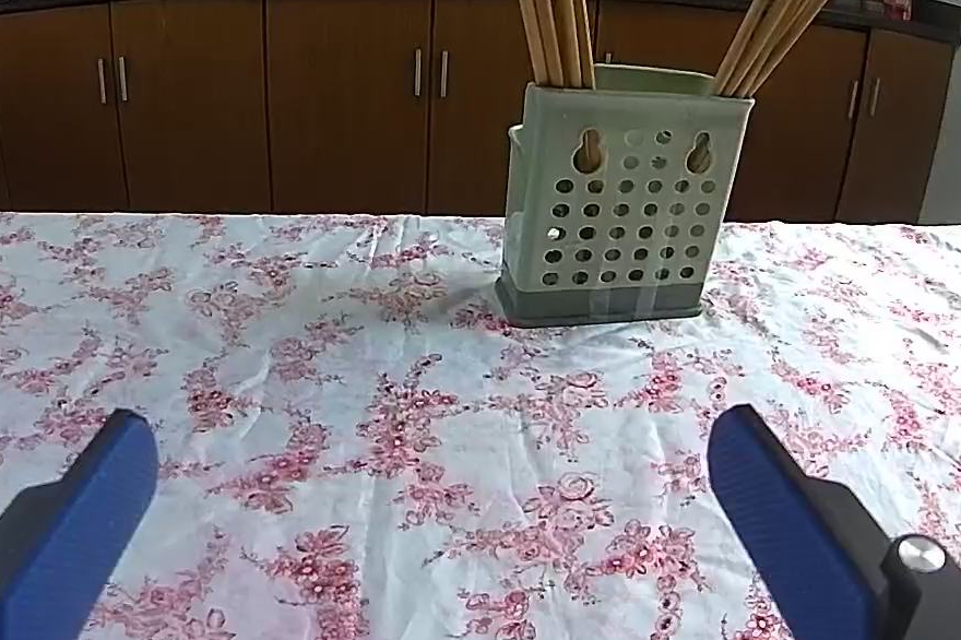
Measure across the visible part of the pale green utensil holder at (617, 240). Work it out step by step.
Actual span ≈ 15.6 cm
Edges: (614, 321), (635, 67)
Span in the image = √((635 − 614)² + (321 − 67)²) = 255 px
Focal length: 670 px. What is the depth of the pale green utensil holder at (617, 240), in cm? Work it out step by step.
Depth = focal length × actual span / span in the image = 670 × 15.6 / 255 = 41.0 cm
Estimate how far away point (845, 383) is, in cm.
33.3
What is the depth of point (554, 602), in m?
0.217
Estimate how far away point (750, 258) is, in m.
0.486
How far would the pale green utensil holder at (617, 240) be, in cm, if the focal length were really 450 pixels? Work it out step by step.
Depth = focal length × actual span / span in the image = 450 × 15.6 / 255 = 27.5 cm
